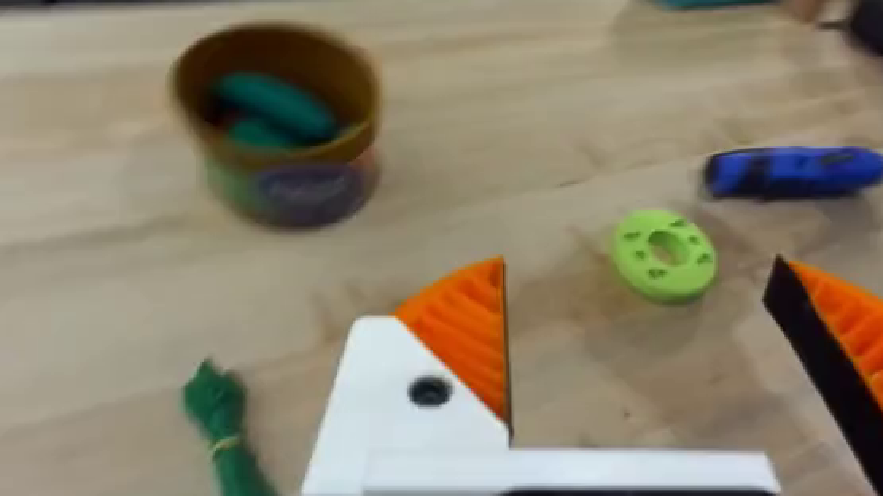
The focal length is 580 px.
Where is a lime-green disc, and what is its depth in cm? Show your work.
Location: (662, 250)
Edges: (613, 255), (715, 255)
Size in pixels = 715 − 613 = 102 px
Actual size ≈ 9.2 cm
Distance = focal length × actual size ÷ size in pixels = 580 × 9.2 ÷ 102 = 52.3 cm
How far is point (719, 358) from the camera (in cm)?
46.9
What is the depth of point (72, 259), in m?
0.41
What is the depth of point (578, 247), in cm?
50.5
